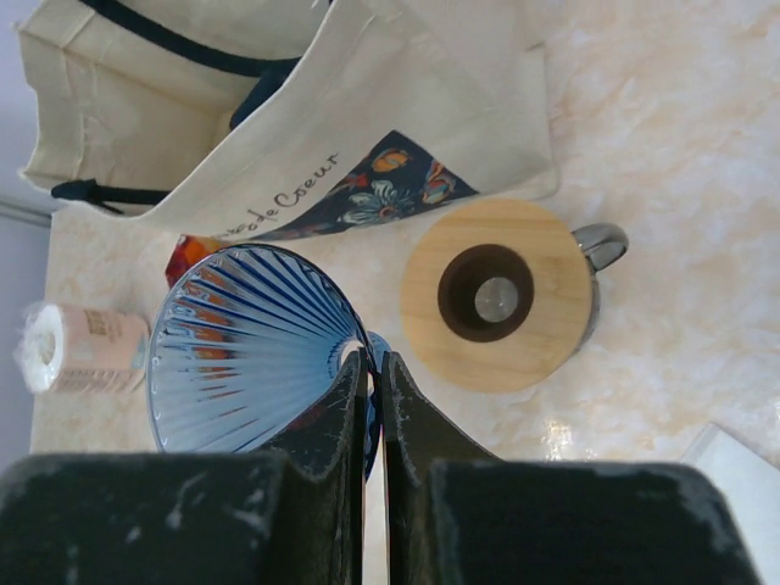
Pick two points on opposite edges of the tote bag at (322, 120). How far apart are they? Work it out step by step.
Real span ≈ 38.5 cm
Endpoints: (39, 120), (546, 120)
Span in the image = 546 − 39 = 507 px
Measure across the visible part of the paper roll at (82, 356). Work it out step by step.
Real span ≈ 9.9 cm
Endpoints: (82, 308), (82, 390)
Span in the image = 390 − 308 = 82 px
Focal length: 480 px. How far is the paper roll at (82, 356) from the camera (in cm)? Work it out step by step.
Distance from the camera = focal length × real span / span in the image = 480 × 9.9 / 82 = 58.0 cm
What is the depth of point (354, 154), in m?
0.294
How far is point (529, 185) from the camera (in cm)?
39.5
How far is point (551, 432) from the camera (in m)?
0.358
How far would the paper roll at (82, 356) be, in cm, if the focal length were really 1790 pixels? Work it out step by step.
Distance from the camera = focal length × real span / span in the image = 1790 × 9.9 / 82 = 216.1 cm
